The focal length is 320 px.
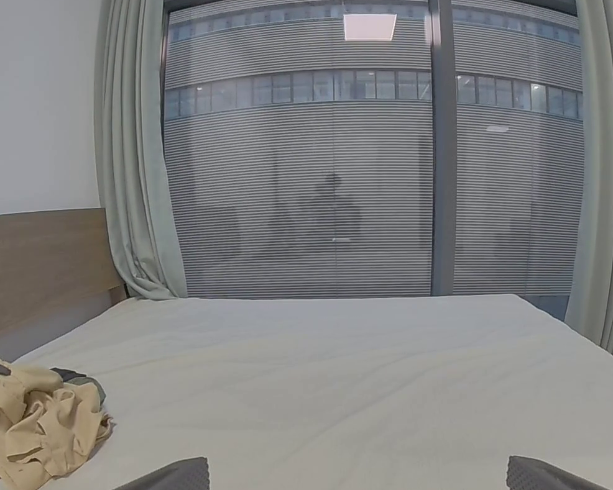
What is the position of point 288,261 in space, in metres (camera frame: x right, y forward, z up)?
(-0.090, 1.637, -0.082)

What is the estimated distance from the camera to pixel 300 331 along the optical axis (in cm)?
103.0

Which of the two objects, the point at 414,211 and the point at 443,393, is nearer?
the point at 443,393

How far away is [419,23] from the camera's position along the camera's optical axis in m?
1.437

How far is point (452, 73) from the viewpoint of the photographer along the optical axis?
51.55 inches

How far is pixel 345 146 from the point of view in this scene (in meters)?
1.545

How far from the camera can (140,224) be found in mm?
1502

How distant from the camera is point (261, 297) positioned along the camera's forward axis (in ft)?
5.490

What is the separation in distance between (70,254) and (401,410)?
4.666 ft

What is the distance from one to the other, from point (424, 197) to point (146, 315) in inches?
53.62

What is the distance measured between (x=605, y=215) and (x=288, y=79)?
63.98 inches

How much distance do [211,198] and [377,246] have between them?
86.1 cm

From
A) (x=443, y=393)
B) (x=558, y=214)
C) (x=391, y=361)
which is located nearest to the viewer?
(x=443, y=393)

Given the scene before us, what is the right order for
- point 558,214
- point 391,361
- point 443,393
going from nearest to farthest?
1. point 443,393
2. point 391,361
3. point 558,214

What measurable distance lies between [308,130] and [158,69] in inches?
31.64

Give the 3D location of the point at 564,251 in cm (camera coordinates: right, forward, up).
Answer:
(126.9, 130.3, 1.1)

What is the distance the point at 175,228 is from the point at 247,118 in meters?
0.632

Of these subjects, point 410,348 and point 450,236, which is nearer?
point 410,348

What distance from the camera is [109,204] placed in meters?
1.465

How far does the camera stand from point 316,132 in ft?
5.103

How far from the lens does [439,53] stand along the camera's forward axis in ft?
4.407

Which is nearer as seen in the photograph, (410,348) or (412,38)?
(410,348)

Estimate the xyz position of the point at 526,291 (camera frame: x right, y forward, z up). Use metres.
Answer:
(1.078, 1.352, -0.200)
